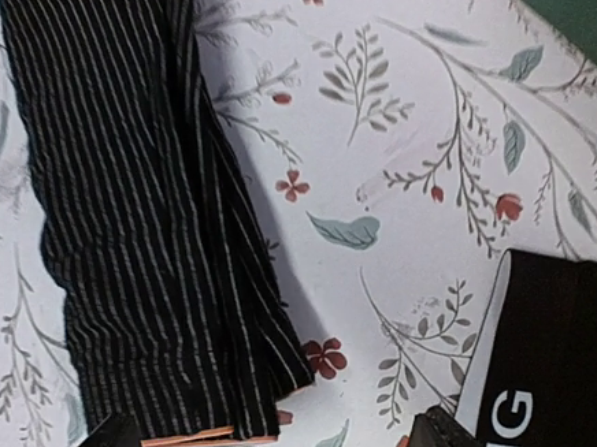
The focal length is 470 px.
depth from camera for the spot at (x=403, y=283)
A) 17.4cm B) 9.3cm
Answer: A
Based on this photo, what's the distance between the spot at (x=8, y=212) and the spot at (x=581, y=295)?
A) 25.7cm B) 78.2cm C) 54.0cm D) 37.3cm
Answer: A
The spot at (x=8, y=212) and the spot at (x=581, y=295): which is further from the camera?
A) the spot at (x=8, y=212) B) the spot at (x=581, y=295)
Answer: A
